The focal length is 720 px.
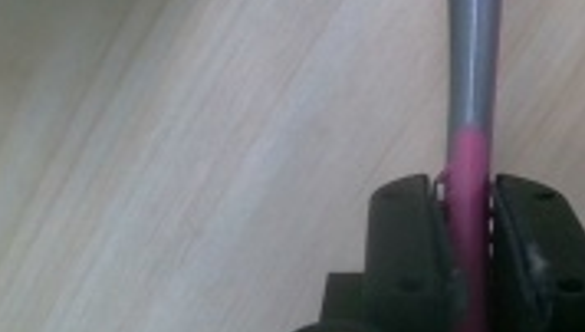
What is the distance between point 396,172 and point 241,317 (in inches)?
1.73

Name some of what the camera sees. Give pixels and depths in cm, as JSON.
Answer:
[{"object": "pink-and-grey toothbrush", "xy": [474, 44], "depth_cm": 9.4}]

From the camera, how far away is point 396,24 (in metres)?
0.152

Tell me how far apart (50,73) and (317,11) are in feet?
0.189

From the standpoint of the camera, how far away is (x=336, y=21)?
0.154 m

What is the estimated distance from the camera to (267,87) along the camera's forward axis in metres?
0.154

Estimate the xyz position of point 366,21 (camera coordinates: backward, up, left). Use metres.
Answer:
(-0.153, 0.031, -0.016)

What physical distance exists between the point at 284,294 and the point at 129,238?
0.034 meters

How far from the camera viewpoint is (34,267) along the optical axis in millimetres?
156

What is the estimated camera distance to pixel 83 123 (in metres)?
0.158

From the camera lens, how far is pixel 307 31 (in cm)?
15.4

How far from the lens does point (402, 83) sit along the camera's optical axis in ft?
0.494

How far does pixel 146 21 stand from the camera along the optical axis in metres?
0.158

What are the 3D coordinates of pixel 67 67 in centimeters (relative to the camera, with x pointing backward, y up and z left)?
(-15.9, 2.1, 4.6)

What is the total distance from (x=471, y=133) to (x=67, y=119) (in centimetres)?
9.5
